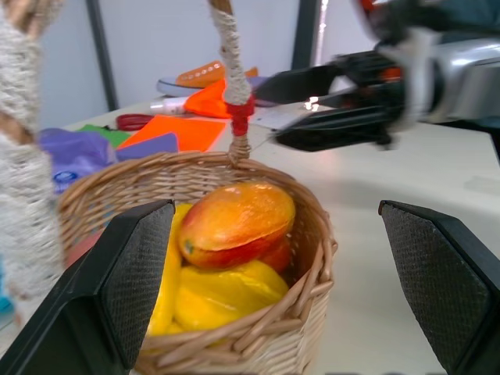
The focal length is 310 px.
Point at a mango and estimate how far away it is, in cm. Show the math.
Pixel: (238, 222)
Edges: (182, 223), (292, 227)
Size in the image = sqrt((292 - 182)^2 + (227 - 223)^2) = 110 px
Physical size ≈ 8.0 cm
Depth = focal length * physical size / size in the image = 310 * 8.0 / 110 = 22.5 cm
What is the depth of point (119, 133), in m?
0.58
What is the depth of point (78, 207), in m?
0.23
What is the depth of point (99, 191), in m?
0.25
